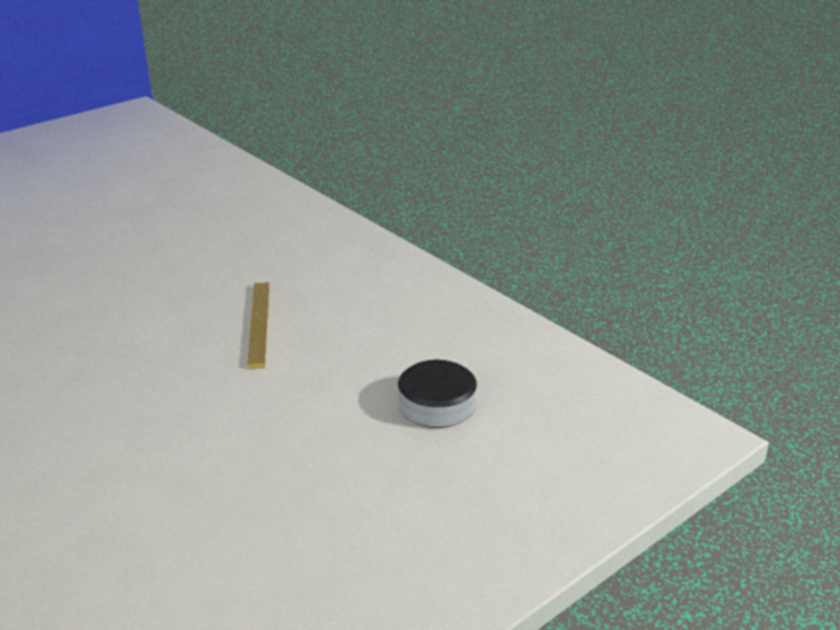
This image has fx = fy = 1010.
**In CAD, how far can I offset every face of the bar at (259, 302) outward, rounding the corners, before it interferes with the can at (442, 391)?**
0.166 m.

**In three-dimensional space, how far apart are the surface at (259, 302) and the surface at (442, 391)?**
0.320 m.

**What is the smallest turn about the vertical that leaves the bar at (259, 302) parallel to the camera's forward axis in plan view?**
6 deg.

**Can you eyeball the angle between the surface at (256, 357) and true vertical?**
88 deg.

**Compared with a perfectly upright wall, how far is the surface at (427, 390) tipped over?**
90 deg.

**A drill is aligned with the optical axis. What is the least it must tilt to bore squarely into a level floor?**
58 deg.

